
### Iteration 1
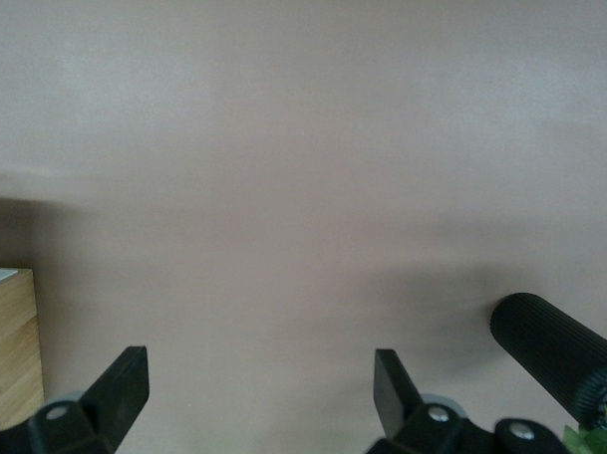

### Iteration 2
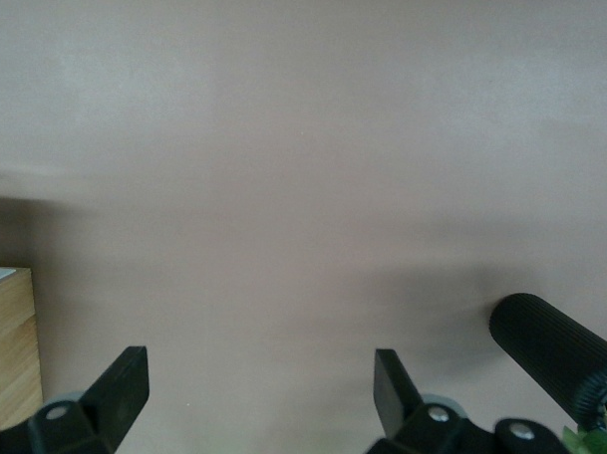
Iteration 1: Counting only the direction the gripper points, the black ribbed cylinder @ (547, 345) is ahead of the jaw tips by 11.1 inches.
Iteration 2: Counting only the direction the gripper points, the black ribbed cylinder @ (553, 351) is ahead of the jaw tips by 10.7 inches.
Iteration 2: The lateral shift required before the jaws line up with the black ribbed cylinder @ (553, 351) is 12.7 inches right.
